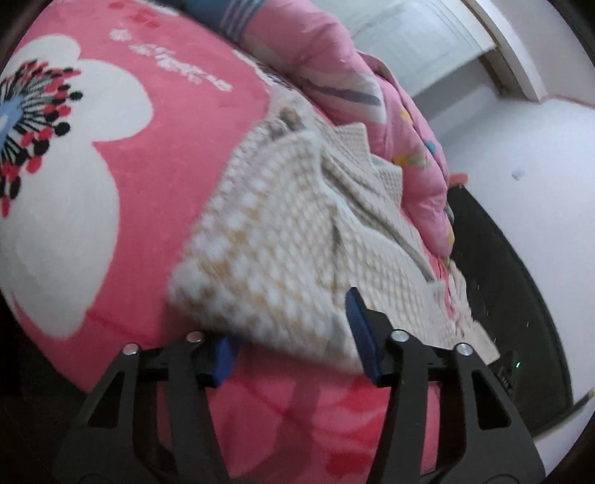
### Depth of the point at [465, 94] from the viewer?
1867 millimeters

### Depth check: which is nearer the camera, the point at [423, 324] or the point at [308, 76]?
the point at [423, 324]

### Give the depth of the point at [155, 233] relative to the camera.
91 millimeters

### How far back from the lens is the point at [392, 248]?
231 millimeters

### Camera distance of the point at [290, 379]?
108 millimeters

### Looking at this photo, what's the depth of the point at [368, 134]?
638 millimeters

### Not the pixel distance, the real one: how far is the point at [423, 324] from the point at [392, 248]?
93 millimeters

